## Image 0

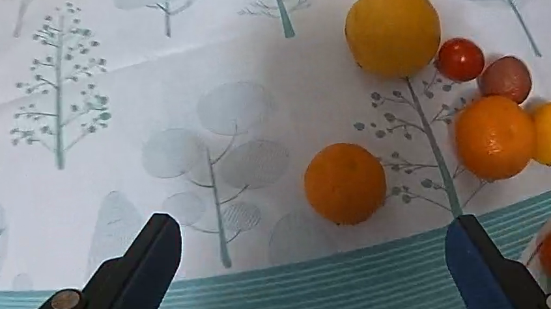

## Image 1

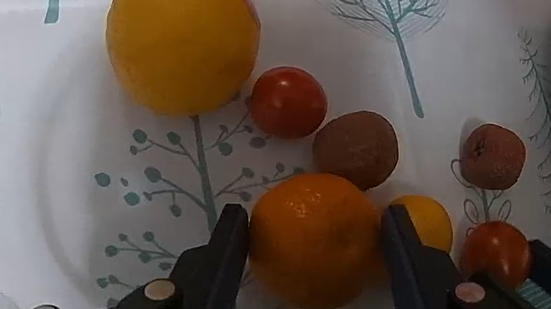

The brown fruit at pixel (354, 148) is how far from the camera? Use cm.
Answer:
13.6 cm
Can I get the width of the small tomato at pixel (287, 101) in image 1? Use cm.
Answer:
2.9 cm
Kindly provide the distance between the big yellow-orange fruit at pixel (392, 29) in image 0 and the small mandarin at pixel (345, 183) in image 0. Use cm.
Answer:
8.2 cm
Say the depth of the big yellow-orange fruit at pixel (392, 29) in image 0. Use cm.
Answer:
19.8 cm
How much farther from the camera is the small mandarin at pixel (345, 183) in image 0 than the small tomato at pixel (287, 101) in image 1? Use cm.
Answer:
4.1 cm
